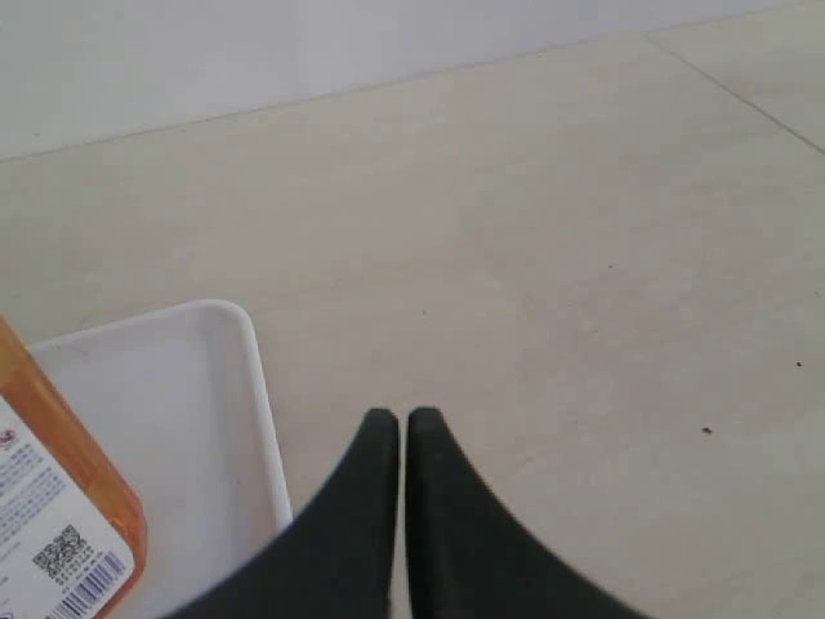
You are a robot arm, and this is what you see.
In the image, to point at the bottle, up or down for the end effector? down
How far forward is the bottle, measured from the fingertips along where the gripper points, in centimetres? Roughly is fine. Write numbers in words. seven centimetres
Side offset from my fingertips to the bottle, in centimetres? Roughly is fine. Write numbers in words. left by eleven centimetres
